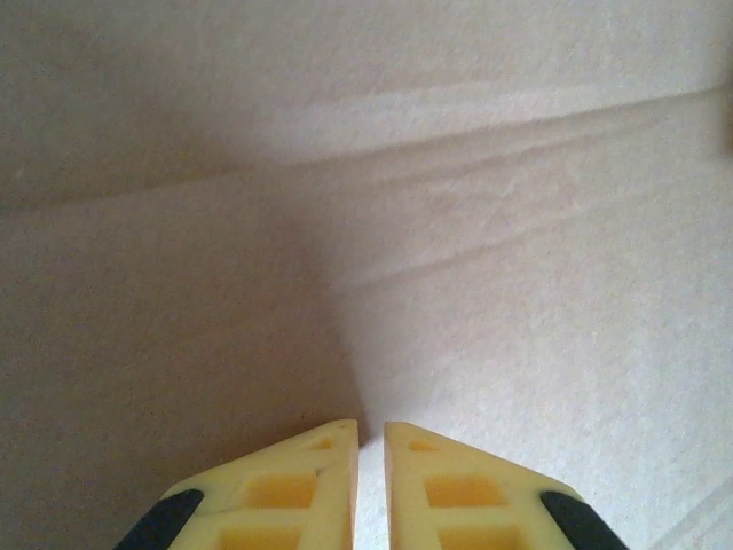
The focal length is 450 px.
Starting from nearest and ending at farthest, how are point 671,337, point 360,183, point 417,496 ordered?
point 417,496, point 360,183, point 671,337

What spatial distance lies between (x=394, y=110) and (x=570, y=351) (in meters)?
0.088

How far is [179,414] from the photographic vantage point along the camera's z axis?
84 millimetres

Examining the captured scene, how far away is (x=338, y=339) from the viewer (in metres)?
0.097

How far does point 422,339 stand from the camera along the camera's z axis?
108mm

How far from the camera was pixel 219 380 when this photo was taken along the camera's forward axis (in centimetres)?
8.6

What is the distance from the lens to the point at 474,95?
107 mm

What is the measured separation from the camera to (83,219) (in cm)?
7.3

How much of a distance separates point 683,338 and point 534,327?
0.079 m

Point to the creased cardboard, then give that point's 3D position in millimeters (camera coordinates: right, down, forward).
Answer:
(515, 228), at (40, -13, 118)

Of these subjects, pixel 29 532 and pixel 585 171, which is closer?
pixel 29 532

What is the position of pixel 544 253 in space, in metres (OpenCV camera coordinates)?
(0.050, -0.007, 0.124)

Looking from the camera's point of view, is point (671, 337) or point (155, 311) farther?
point (671, 337)

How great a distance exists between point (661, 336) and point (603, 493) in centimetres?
5.7

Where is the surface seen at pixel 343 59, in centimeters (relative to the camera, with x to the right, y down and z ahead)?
(-0.4, -4.4, 9.1)

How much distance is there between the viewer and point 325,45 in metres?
0.089

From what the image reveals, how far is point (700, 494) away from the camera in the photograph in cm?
18.3
